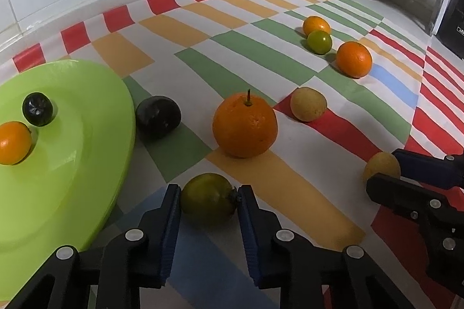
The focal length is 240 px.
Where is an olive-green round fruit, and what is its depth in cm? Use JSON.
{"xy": [208, 202], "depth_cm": 10.5}
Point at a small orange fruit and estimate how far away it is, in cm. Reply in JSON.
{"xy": [10, 140], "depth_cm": 12.5}
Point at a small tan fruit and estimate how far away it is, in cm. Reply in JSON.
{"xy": [308, 104], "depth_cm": 15.5}
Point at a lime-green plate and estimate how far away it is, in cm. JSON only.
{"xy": [82, 166], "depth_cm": 13.5}
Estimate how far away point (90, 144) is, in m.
0.144
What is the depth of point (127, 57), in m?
0.228
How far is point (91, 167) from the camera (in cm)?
13.0
